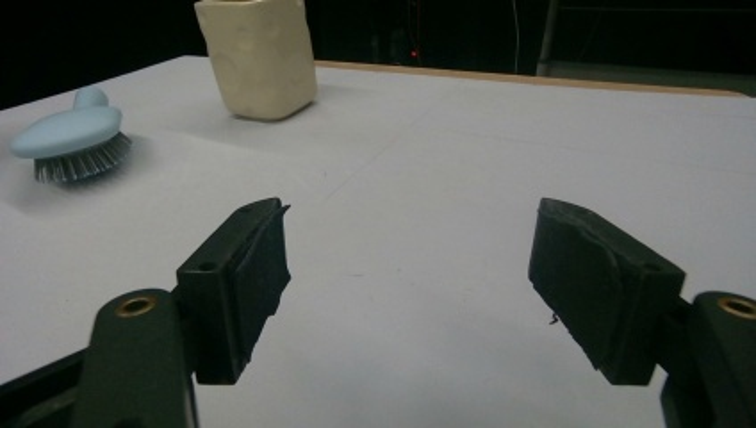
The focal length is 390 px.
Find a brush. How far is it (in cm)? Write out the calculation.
Position in the image: (73, 141)
Endpoints: (54, 115), (97, 174)
Apparent span = sqrt((97 - 54)^2 + (174 - 115)^2) = 73 px
Physical span ≈ 5.6 cm
Distance from the camera = focal length * physical span / apparent span = 390 * 5.6 / 73 = 29.9 cm
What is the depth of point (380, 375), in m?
0.153
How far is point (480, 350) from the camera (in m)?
0.158
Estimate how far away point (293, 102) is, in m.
0.384
